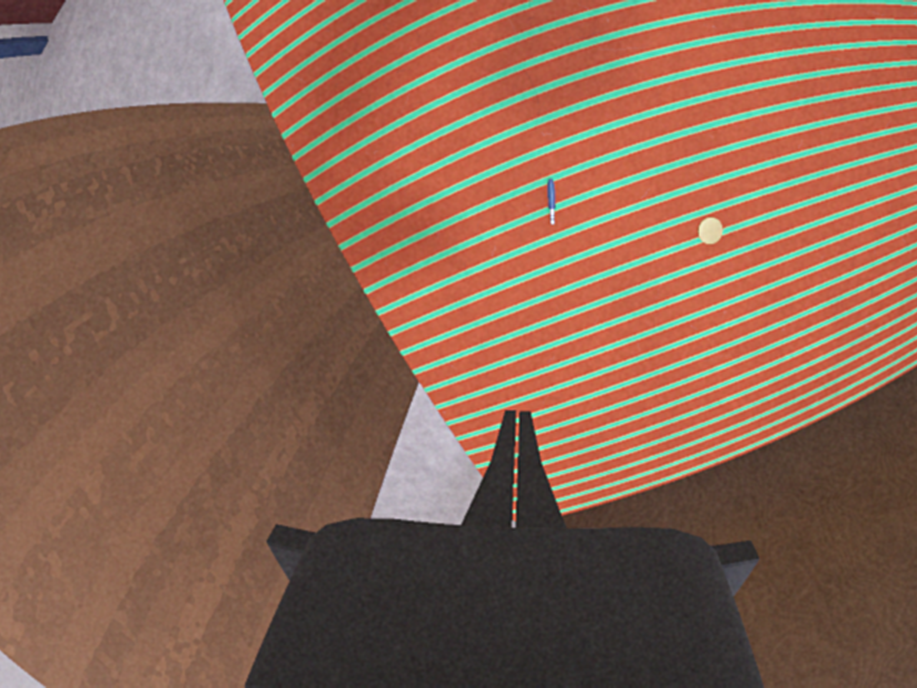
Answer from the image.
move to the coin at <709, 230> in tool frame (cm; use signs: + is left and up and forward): [-17.6, 2.8, 25.9]
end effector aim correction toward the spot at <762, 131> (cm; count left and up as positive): [-22.4, 13.1]
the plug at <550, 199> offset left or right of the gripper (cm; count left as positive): -2.4
